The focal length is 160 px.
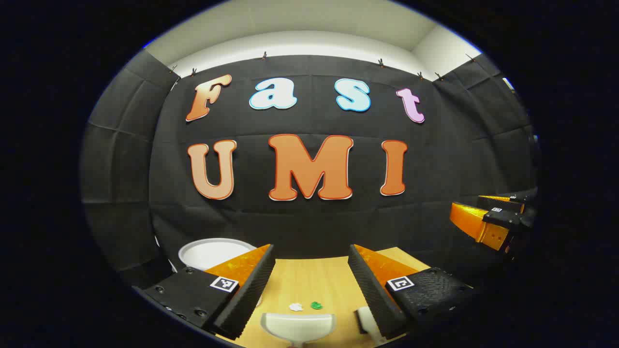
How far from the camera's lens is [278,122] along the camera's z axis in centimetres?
63.8

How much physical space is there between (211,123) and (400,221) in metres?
1.108

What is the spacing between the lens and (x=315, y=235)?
662 millimetres

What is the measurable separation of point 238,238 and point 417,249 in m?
0.991

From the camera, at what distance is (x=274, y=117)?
2.089 feet

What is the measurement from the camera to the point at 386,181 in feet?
2.165

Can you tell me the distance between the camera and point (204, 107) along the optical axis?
0.618 meters

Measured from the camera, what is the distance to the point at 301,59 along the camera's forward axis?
2.119 ft

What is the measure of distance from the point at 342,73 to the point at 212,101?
72.4cm

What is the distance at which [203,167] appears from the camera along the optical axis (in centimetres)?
61.8

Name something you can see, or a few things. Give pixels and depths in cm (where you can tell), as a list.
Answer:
- green scrap (316,305)
- white broom (364,319)
- white dustpan (297,326)
- white garbage bin (213,252)
- wooden desktop (310,281): 49.5 cm
- white scrap (296,306)

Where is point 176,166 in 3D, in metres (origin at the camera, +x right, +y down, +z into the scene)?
(-0.717, -0.061, 0.611)

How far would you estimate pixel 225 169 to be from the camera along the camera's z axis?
62.2 centimetres

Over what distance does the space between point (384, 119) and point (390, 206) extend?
1.607 feet

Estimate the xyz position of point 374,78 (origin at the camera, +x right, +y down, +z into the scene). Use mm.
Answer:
(374, -638, 661)
